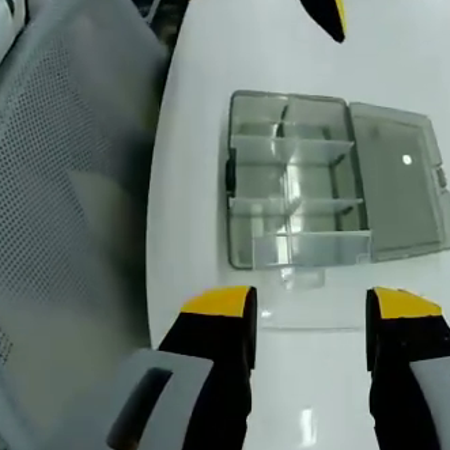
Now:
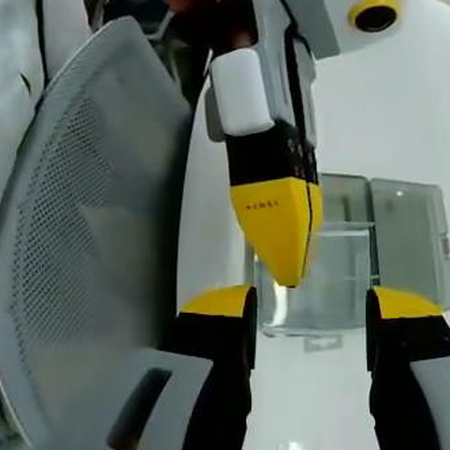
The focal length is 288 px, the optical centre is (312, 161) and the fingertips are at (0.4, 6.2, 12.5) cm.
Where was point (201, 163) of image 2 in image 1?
[178, 96]
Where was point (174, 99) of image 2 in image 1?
[150, 44]
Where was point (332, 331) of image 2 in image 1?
[314, 267]
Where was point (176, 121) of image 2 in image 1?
[152, 66]
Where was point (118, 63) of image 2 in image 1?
[92, 4]
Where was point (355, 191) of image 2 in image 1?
[334, 115]
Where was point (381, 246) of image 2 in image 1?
[366, 172]
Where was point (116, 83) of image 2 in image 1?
[90, 23]
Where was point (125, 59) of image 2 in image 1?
[99, 0]
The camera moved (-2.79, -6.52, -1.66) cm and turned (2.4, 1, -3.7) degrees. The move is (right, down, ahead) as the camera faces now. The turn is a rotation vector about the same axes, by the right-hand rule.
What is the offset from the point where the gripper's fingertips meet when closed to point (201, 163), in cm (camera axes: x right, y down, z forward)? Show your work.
In image 1: (178, 96)
Lens distortion: too large to triangulate
Estimated depth ≈ 30.2 cm
Right of the camera ≈ -12.2 cm
Down from the camera ≈ 0.3 cm
From the fingertips = (right, down, depth) − fingertips = (-12.2, 0.3, 30.2) − (0.4, 6.2, 12.5) = (-12.6, -5.9, 17.7) cm
Between the fingers? no
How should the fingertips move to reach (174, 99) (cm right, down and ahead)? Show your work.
In image 1: (150, 44)
Lens distortion: too large to triangulate
Estimated depth ≈ 29.4 cm
Right of the camera ≈ -15.6 cm
Down from the camera ≈ -6.9 cm
From the fingertips = (right, down, depth) − fingertips = (-15.6, -6.9, 29.4) − (0.4, 6.2, 12.5) = (-16.0, -13.1, 16.9) cm
Between the fingers? no
